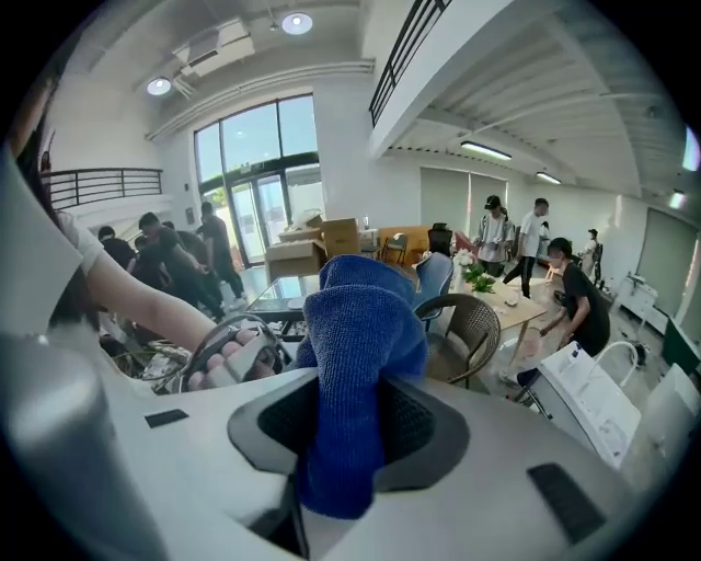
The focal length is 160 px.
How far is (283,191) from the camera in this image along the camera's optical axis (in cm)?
363.1

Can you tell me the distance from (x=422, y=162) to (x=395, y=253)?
7.860 feet

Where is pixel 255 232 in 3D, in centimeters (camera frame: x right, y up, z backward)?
(-262.3, 146.0, -403.2)

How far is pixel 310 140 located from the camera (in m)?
3.153

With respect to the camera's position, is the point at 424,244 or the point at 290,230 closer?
the point at 290,230

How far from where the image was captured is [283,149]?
125.71 inches

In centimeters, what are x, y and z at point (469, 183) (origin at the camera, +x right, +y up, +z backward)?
(323.5, 282.7, -354.1)

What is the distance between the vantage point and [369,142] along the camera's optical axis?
2.970 meters

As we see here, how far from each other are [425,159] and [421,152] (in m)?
0.193

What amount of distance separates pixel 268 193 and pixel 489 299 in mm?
4810

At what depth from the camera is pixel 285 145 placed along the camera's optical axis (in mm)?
3155

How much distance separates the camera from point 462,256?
1178mm

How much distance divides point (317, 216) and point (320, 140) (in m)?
1.883

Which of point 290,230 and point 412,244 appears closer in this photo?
point 290,230

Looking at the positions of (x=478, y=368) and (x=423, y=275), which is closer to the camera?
(x=478, y=368)

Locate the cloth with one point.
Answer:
[356,328]

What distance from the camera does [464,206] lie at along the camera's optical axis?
150.30 inches

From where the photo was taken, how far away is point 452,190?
363.1 centimetres
